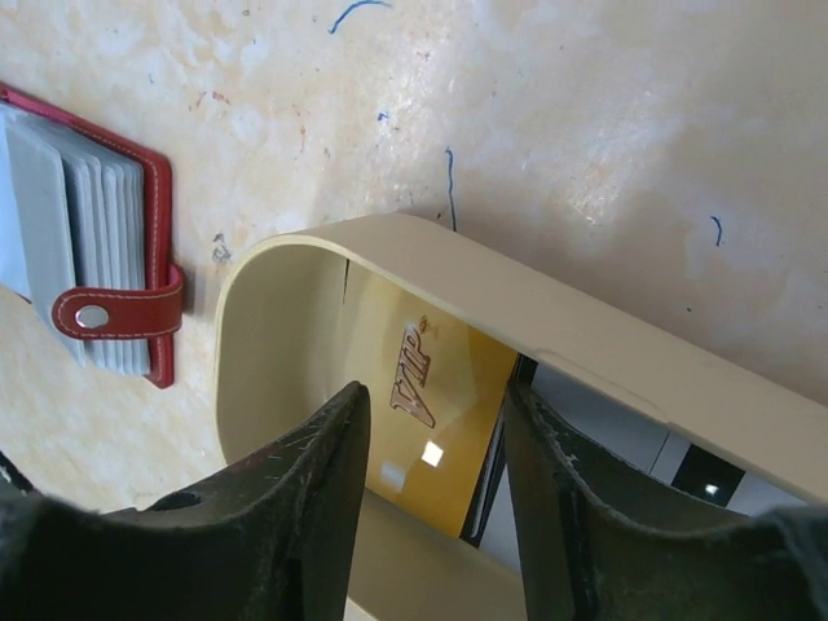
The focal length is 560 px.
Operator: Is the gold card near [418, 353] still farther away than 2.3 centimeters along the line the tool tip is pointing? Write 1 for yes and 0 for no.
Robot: 0
